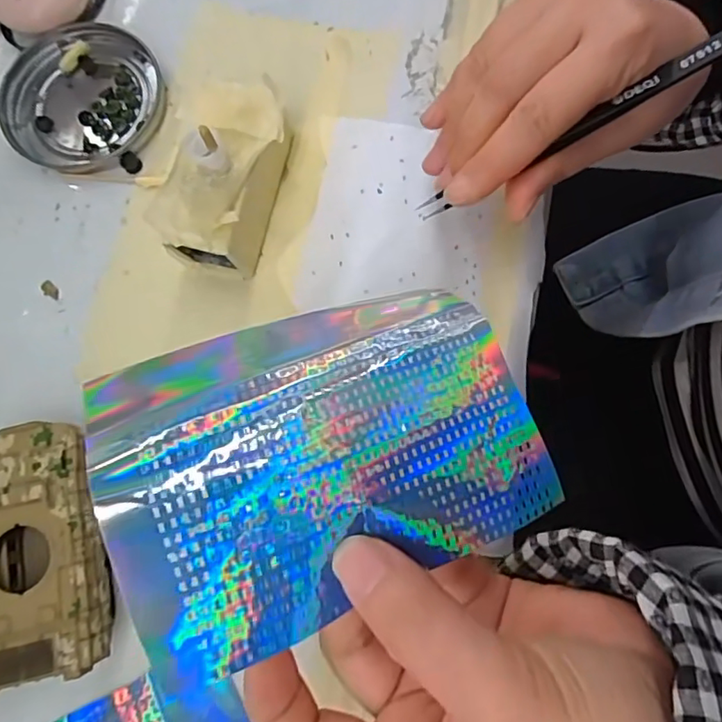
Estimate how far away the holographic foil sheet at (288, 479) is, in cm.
16.3
